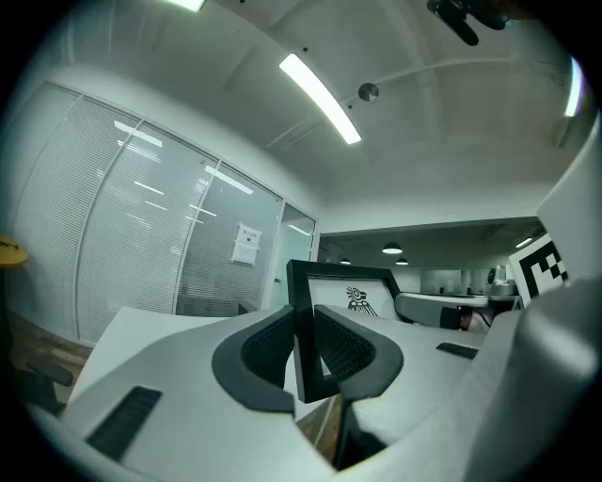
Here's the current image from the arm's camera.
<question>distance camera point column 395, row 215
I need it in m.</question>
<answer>Depth: 2.132 m.</answer>
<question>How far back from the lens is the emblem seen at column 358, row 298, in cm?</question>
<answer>The depth is 13.7 cm.</answer>
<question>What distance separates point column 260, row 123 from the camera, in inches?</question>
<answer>It's 76.7 in away.</answer>
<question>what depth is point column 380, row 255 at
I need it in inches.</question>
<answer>Roughly 255.2 in.</answer>
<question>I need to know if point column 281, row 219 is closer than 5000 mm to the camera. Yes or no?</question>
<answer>Yes.</answer>
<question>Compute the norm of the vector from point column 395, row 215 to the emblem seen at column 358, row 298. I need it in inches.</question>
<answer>About 99.8 in, straight-line.</answer>
